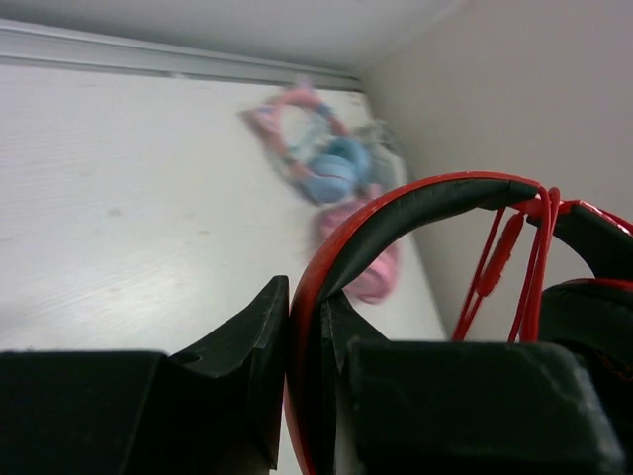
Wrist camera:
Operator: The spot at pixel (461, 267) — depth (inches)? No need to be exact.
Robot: Approximately 35 in.
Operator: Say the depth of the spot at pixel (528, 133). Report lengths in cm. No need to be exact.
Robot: It's roughly 73 cm from the lens.
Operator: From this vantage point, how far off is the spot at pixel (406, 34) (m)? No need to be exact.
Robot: 0.82 m, roughly.
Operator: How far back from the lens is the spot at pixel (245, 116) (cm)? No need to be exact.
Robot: Its depth is about 59 cm.
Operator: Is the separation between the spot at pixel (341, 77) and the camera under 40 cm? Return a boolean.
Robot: false
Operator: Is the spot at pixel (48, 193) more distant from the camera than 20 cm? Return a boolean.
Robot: true
